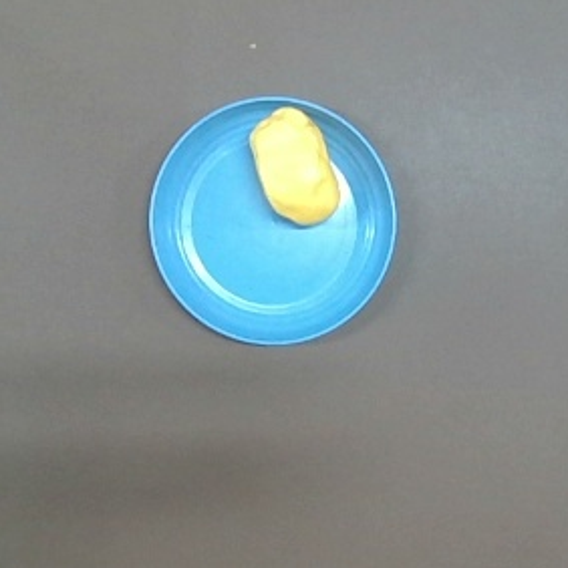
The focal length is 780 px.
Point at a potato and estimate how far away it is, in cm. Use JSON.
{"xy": [295, 168], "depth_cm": 59.3}
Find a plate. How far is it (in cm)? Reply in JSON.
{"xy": [262, 272], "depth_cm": 64.0}
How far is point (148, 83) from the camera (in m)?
0.64
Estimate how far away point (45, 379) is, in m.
0.66
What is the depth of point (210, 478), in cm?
66.4
